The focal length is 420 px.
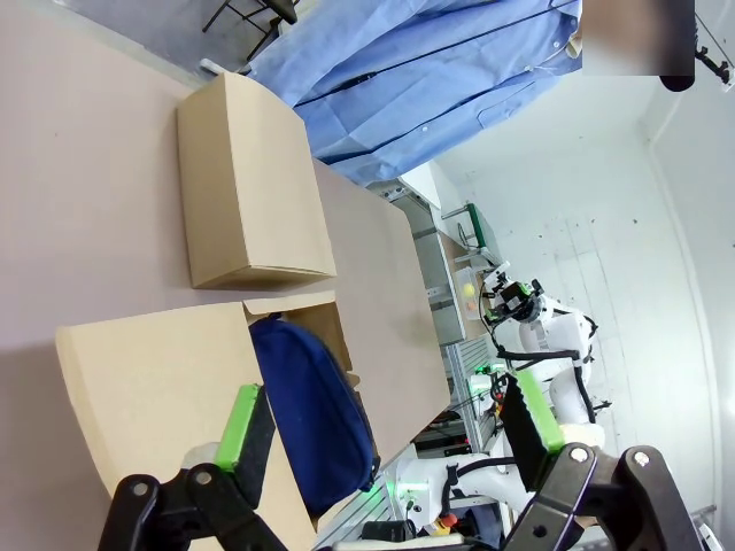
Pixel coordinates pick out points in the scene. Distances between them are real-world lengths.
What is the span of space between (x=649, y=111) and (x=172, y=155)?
3803 mm

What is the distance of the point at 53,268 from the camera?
28.2cm

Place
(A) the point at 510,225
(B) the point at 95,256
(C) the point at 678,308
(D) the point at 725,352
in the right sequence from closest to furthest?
(B) the point at 95,256 → (D) the point at 725,352 → (C) the point at 678,308 → (A) the point at 510,225

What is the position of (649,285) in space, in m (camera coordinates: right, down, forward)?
(2.270, 0.029, 2.821)

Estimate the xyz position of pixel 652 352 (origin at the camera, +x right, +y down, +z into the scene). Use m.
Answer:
(2.257, 0.564, 2.721)

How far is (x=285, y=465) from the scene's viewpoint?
1.165 feet

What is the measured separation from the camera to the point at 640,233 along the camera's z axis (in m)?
2.922

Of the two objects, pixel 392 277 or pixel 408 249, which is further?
pixel 408 249

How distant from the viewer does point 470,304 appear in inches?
87.84

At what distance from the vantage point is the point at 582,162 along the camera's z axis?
3218 mm

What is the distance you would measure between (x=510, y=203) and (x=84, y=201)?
11.608 ft

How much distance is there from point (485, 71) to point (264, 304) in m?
0.598

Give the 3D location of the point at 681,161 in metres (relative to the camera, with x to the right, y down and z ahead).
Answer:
(2.519, -0.966, 2.563)

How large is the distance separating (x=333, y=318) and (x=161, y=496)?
46.7 cm

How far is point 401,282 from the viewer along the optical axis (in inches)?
41.70

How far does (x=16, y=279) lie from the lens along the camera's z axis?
0.247 m

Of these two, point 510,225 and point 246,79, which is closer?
point 246,79

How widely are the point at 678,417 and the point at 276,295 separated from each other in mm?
3410

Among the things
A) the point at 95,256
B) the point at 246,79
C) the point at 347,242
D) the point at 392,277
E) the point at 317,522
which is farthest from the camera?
the point at 392,277

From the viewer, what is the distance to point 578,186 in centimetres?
321.2

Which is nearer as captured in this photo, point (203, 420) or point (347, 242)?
point (203, 420)

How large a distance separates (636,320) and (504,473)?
266.6cm

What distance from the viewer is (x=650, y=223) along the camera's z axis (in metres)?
2.890
